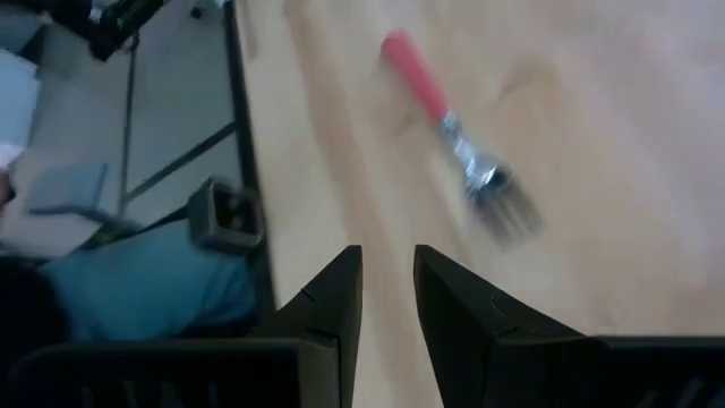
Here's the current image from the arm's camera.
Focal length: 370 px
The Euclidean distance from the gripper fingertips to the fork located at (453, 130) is 151 millimetres.
